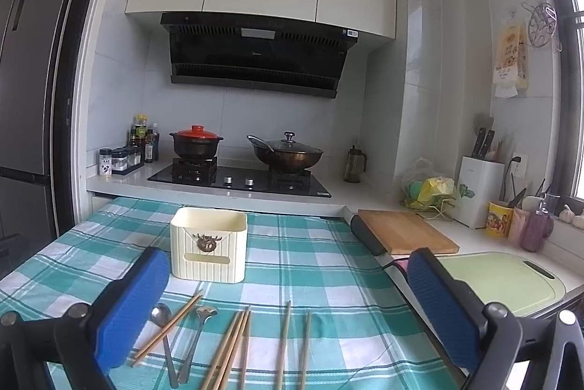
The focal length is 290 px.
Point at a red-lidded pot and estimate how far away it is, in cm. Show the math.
Location: (197, 144)
Endpoints: (173, 143), (219, 141)
Size in the image = sqrt((219 - 173)**2 + (143 - 141)**2) = 46 px
Real size ~ 21.0 cm
Distance = focal length * real size / size in the image = 290 * 21.0 / 46 = 132.4 cm
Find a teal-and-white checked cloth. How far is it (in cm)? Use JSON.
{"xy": [380, 386], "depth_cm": 31.2}
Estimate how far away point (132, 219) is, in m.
0.815
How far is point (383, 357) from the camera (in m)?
0.376
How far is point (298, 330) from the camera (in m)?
0.446
